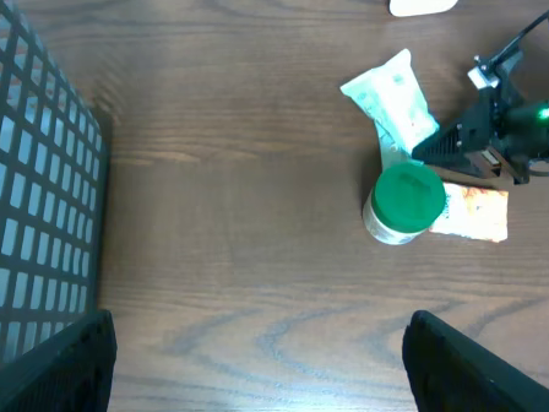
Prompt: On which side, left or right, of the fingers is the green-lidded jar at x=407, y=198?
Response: Right

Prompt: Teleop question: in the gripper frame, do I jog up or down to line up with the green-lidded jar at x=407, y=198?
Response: Down

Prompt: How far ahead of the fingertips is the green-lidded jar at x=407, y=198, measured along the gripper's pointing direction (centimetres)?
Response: About 25.8cm

